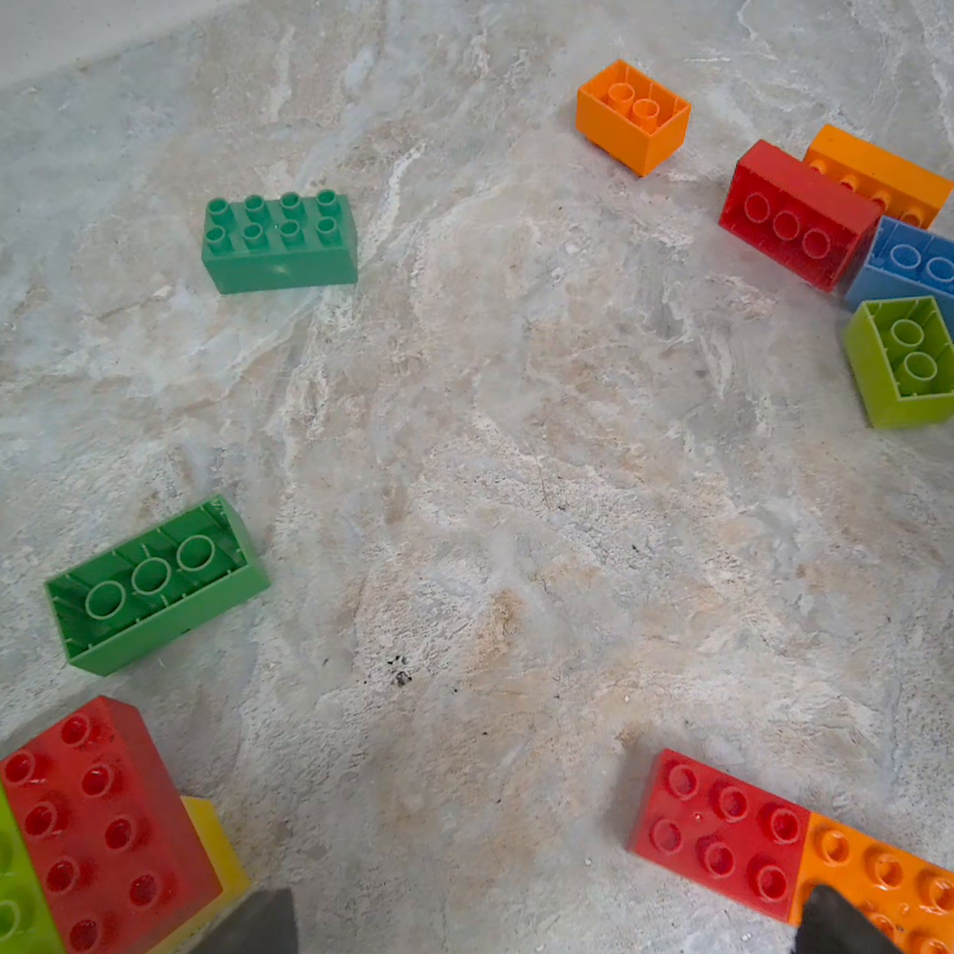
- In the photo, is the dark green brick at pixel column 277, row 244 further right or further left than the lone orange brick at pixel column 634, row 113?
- Left.
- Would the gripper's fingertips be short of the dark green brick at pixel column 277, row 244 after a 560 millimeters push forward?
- Nope.
